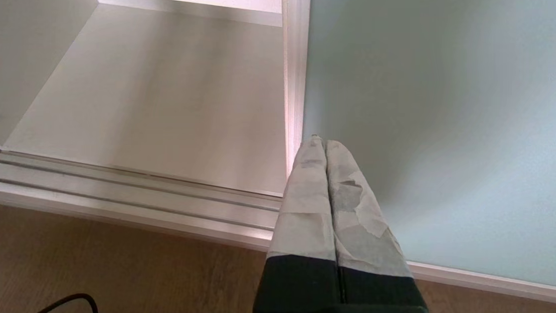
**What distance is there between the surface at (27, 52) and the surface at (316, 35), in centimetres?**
~81.5 cm

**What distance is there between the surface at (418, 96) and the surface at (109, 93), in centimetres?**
~75.9 cm

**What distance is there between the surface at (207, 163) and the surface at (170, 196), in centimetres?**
~10.2 cm

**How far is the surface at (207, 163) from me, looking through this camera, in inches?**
~27.7 in

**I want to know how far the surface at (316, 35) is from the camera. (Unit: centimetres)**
~20.6 cm

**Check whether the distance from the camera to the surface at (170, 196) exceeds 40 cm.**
yes

